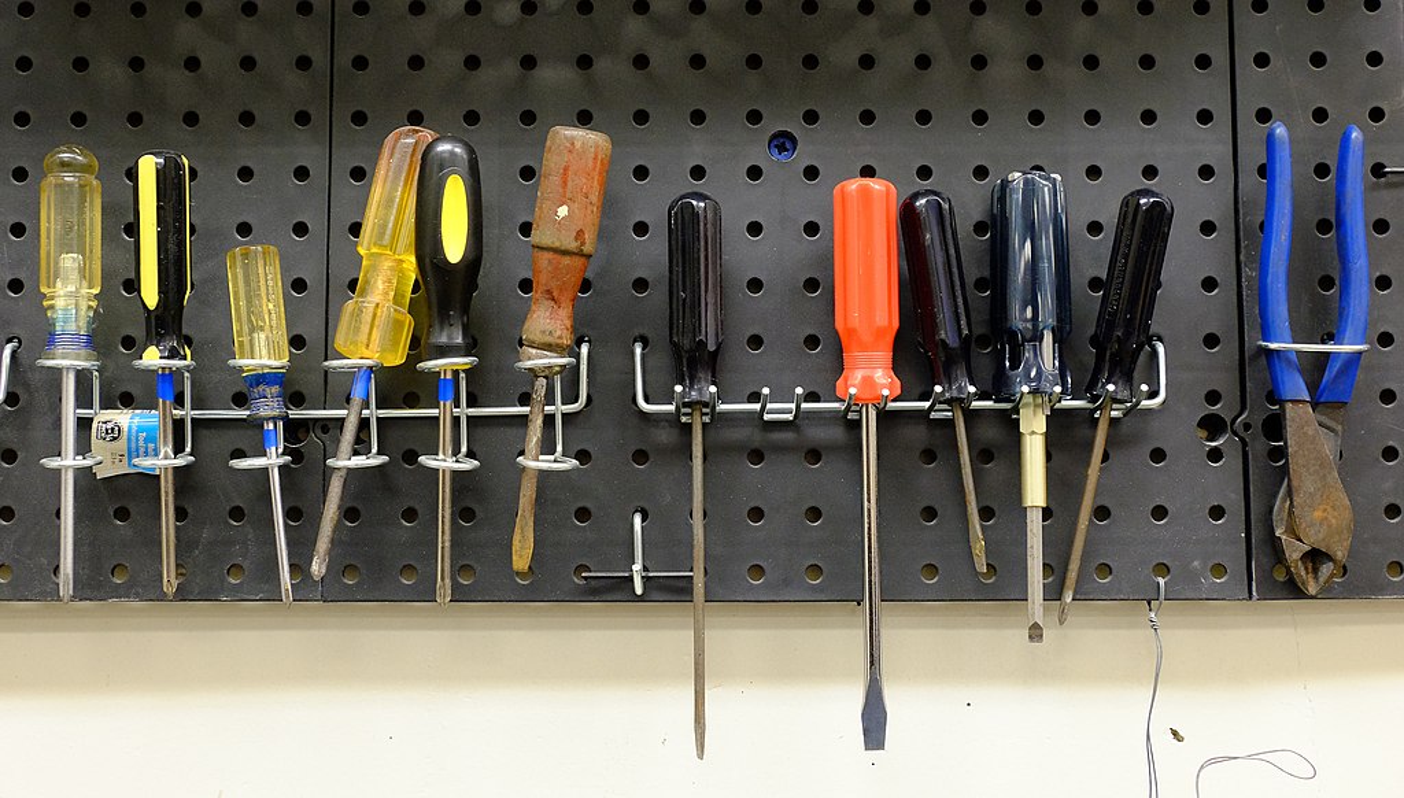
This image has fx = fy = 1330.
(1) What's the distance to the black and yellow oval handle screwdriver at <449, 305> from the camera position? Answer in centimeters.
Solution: 61.0 cm
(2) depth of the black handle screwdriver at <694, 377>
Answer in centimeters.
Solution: 62.0 cm
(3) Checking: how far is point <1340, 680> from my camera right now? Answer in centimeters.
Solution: 67.3 cm
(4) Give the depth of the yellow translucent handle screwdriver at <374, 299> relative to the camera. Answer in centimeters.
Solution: 61.8 cm
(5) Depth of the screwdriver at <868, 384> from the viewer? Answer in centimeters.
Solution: 61.1 cm
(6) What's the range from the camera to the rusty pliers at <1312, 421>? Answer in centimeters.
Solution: 63.0 cm
